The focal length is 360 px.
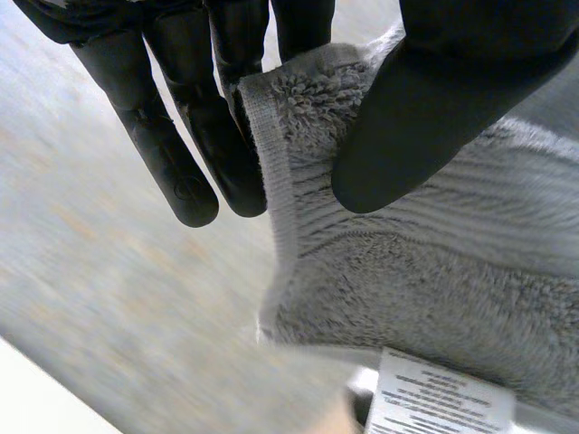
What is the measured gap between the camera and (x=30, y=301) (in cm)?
61.7

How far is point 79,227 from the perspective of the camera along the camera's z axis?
0.644m

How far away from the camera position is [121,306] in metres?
0.640

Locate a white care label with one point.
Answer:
(434,398)

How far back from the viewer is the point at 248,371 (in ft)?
2.169

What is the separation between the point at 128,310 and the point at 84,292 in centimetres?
8.4

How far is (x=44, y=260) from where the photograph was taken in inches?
24.74

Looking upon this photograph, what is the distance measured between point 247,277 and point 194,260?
4.13 inches

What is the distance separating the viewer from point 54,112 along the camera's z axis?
66.1 centimetres

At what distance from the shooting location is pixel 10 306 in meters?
0.612

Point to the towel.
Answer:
[380, 271]

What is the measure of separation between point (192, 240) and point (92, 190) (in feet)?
0.672

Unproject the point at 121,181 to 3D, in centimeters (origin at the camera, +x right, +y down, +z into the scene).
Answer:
(-31.7, -7.3, 66.4)

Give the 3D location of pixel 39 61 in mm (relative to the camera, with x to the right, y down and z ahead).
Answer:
(-476, -300, 667)

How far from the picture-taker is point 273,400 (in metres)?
0.662

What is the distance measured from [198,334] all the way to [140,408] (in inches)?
6.28
